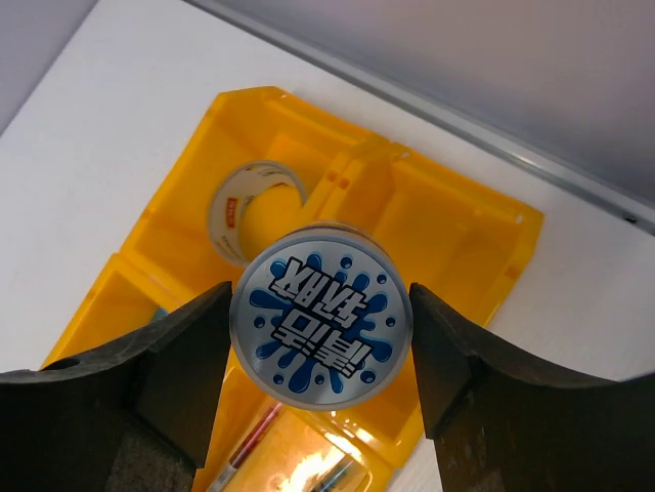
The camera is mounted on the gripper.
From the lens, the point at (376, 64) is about 0.378 m away.
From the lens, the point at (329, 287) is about 0.131 m away.
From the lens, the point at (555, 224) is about 0.289 m away.
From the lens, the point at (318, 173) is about 0.342 m away.
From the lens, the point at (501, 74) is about 0.293 m away.
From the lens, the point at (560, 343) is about 0.273 m away.
